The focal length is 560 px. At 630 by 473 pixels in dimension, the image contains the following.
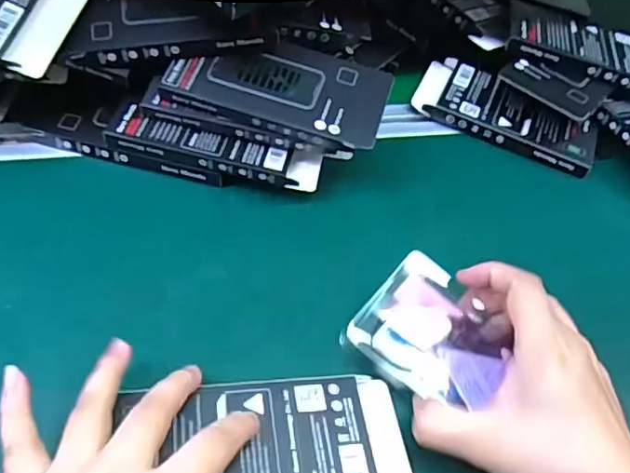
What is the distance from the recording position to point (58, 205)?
0.374 metres

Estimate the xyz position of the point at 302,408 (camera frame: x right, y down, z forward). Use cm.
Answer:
(-0.7, 9.3, 30.3)

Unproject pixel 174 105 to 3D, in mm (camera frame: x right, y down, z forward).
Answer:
(-100, -93, 393)

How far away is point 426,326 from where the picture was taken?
13.45 inches

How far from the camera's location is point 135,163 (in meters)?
0.403

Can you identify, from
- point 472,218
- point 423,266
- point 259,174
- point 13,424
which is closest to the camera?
point 13,424

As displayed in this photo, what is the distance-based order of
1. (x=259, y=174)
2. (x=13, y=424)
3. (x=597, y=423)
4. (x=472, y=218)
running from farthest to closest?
(x=472, y=218) → (x=259, y=174) → (x=597, y=423) → (x=13, y=424)

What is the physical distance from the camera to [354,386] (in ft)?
1.035

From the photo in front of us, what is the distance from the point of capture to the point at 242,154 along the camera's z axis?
39.6cm

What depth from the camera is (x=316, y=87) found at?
1.303ft

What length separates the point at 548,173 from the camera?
483mm

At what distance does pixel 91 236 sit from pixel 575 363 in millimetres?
296

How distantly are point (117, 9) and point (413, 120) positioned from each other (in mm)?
257

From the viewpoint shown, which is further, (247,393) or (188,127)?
(188,127)

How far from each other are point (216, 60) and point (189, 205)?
10.5 centimetres

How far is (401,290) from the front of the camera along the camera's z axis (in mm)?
345

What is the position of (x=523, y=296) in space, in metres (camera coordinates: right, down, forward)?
(0.110, 0.032, 0.305)

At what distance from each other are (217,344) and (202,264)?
0.059 m

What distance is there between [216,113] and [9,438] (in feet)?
0.786

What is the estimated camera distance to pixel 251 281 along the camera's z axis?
0.371 metres

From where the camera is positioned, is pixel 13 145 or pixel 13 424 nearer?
pixel 13 424

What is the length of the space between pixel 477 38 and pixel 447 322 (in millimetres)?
282
